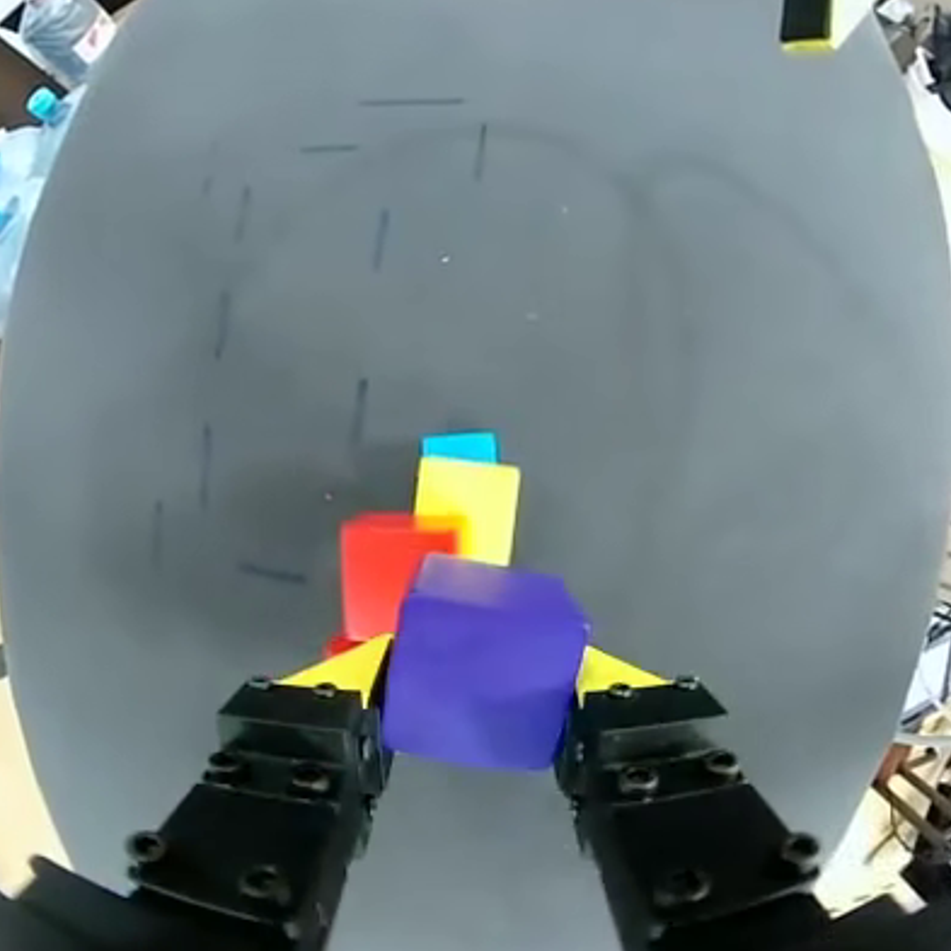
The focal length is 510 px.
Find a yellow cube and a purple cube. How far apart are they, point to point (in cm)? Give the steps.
Yellow cube: at (460, 492), depth ≈ 15.2 cm
Purple cube: at (492, 637), depth ≈ 7.6 cm
Difference in the image plane ≈ 1.8 cm
Depth difference = 15.2 - 7.6 = 7.6 cm
Straight-line distance = √(difference in the image plane² + depth difference²) = √(1.8² + 7.6²) = 7.8 cm
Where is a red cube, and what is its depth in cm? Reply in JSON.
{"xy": [385, 548], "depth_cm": 12.3}
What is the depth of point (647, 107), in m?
0.235
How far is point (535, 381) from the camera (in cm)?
23.9
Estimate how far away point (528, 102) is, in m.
0.238
